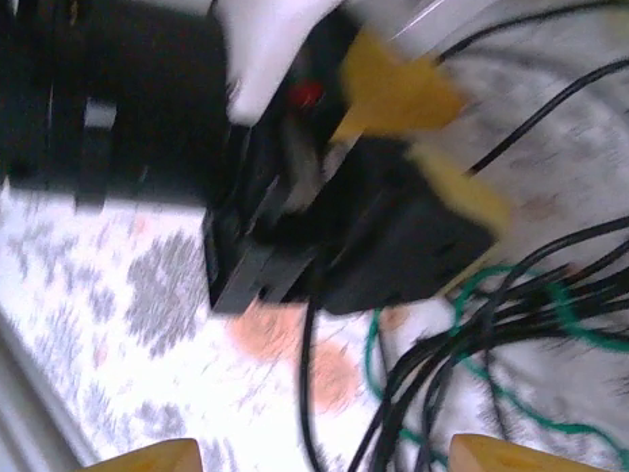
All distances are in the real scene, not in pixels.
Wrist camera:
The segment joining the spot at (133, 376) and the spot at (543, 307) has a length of 0.19 m.
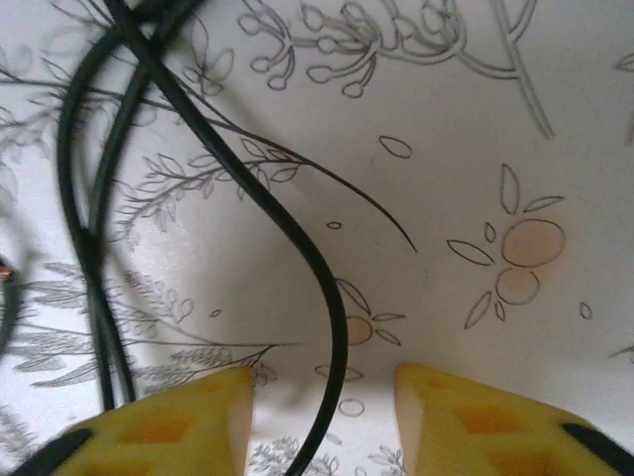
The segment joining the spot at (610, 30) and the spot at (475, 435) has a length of 0.07 m.
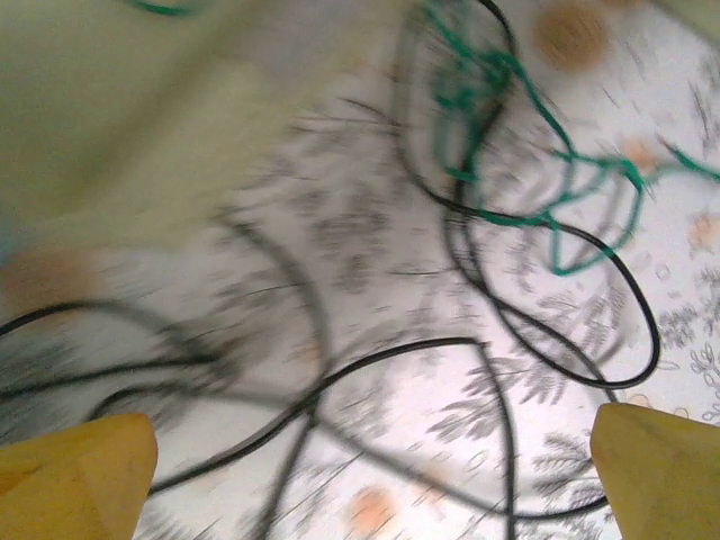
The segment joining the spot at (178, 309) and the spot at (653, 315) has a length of 0.20 m.
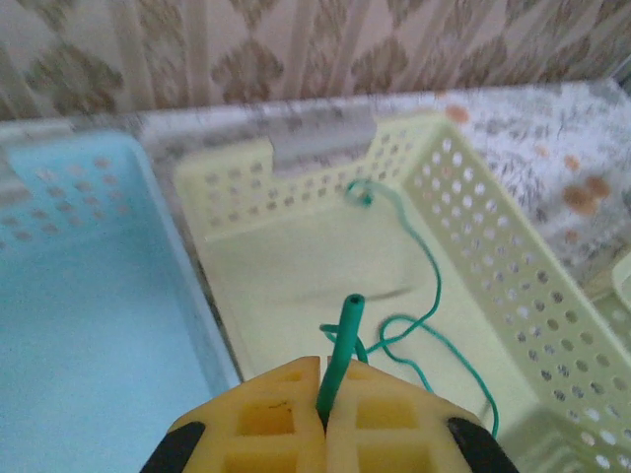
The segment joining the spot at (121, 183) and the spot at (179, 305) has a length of 0.09 m.
